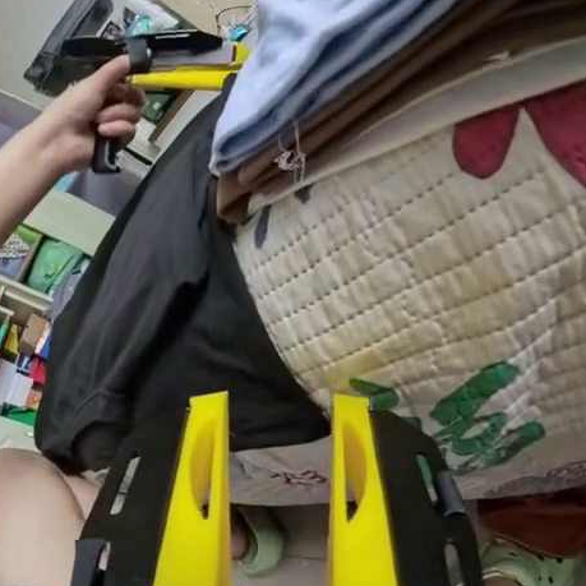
[request] Which is more close to camera, point (381, 161) or point (284, 276)?
[reply] The nearer to the camera, of point (381, 161) and point (284, 276), is point (381, 161).
[request] Depth reading at point (543, 337)?
[reply] The depth at point (543, 337) is 130 millimetres.
[request] Next, the distance between point (432, 338) and point (543, 337).
[reply] The 3D distance between point (432, 338) and point (543, 337) comes to 49 millimetres.
[request] For this image, is the camera closer to point (377, 208) or not, when compared with point (490, 300)? (Y/N)
[reply] N
[request] how far away is point (432, 338) from the camera in this shot
[reply] Point (432, 338) has a depth from the camera of 156 millimetres.
[request] What's the spatial distance between point (490, 300) and point (284, 276)?
[reply] The vector from point (490, 300) to point (284, 276) has a length of 98 millimetres.
[request] For this image, determine the depth of point (407, 216).
[reply] Judging by eye, point (407, 216) is 147 millimetres from the camera.
